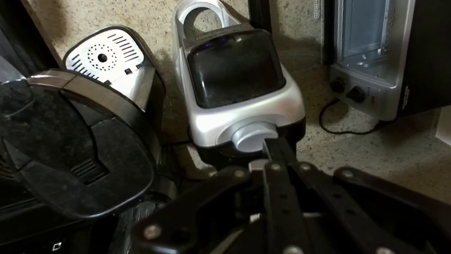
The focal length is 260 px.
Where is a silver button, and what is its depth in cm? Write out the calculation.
Location: (255, 137)
Edge pixels: (233, 144), (275, 130)
Span in the image = sqrt((275 - 233)^2 + (144 - 130)^2) = 44 px
Actual span ≈ 3.8 cm
Depth = focal length * actual span / span in the image = 260 * 3.8 / 44 = 22.5 cm
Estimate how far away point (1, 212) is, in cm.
63.1
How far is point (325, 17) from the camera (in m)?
0.593
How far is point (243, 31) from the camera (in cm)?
22.8
